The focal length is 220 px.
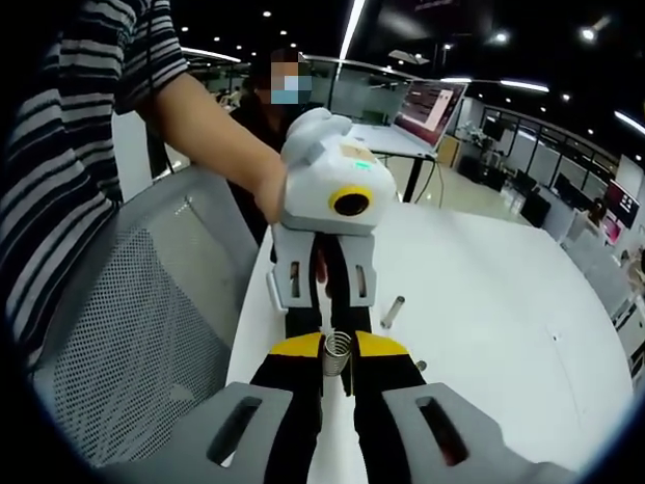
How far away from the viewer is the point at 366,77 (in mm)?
3977

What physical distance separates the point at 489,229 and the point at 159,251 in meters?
0.796

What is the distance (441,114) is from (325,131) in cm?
57.5

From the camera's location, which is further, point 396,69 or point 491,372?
point 396,69

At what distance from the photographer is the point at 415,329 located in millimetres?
272

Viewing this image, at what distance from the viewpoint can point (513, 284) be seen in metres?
0.359

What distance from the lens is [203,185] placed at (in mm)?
265

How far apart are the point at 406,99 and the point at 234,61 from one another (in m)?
5.155

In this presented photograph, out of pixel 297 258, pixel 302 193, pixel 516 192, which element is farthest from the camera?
pixel 516 192

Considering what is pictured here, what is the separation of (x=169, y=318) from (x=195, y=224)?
0.125 metres

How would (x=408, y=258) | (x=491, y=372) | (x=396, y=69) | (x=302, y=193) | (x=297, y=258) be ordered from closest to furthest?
(x=302, y=193), (x=297, y=258), (x=491, y=372), (x=408, y=258), (x=396, y=69)

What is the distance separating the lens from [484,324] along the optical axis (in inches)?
10.85

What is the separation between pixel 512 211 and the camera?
3002mm

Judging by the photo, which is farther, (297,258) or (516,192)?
(516,192)

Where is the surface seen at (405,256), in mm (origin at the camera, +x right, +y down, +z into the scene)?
(160, 27, 405)

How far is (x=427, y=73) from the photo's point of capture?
3656 millimetres

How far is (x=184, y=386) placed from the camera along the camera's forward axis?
6.52 inches

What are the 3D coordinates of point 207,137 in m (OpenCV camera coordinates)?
(-0.121, -0.108, 0.189)

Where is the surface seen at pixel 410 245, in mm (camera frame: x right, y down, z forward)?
(183, 8, 433)

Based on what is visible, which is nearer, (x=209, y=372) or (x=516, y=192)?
(x=209, y=372)

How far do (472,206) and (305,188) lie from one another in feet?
11.326

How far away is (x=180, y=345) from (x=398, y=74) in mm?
5771

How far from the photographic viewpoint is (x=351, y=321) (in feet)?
0.507
